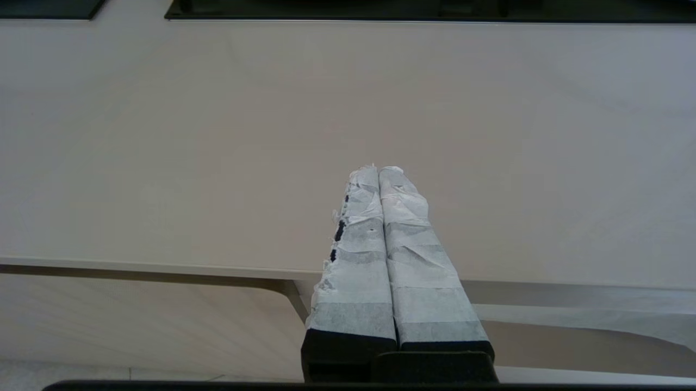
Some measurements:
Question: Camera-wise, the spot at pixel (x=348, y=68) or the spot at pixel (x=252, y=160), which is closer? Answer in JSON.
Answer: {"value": "spot at pixel (x=252, y=160)"}

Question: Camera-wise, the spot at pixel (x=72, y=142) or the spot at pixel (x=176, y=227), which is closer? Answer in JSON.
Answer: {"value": "spot at pixel (x=176, y=227)"}

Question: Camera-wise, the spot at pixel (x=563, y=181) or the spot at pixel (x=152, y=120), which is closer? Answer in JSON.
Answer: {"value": "spot at pixel (x=563, y=181)"}

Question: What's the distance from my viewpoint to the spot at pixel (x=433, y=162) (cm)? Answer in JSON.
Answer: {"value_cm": 27.1}

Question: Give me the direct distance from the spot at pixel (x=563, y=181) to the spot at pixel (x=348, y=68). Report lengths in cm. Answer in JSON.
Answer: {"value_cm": 20.8}

